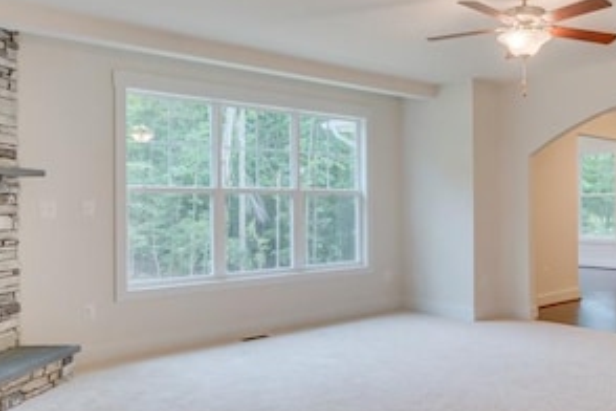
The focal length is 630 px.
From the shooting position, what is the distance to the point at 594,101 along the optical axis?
565 centimetres

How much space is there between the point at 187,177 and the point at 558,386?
3.67m

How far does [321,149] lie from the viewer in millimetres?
6807

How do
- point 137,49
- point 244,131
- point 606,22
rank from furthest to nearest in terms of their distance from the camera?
point 244,131 > point 137,49 > point 606,22

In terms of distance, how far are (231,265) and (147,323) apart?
3.11ft

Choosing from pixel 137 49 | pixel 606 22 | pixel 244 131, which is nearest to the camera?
pixel 606 22

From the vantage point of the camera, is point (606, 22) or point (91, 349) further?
point (91, 349)

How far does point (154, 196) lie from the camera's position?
579 centimetres

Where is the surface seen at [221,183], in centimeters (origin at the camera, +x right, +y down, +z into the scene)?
(-76, -20, 610)

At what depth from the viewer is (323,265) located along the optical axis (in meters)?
6.79

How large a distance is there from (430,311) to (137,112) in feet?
11.8

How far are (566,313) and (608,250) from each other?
14.9 feet

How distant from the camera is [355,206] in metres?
7.05

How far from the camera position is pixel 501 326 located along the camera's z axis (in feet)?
19.9

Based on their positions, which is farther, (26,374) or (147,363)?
(147,363)

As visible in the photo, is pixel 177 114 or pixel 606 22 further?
pixel 177 114

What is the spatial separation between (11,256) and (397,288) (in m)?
3.89

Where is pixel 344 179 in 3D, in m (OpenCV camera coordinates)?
(0.44, -0.29, 6.99)

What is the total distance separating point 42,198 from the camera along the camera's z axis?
5.20 m

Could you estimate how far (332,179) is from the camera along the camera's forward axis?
22.6ft

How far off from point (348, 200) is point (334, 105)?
1050 mm

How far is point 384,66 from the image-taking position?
19.6 ft

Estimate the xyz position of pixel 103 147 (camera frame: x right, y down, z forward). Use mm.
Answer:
(-1578, -455, 5447)
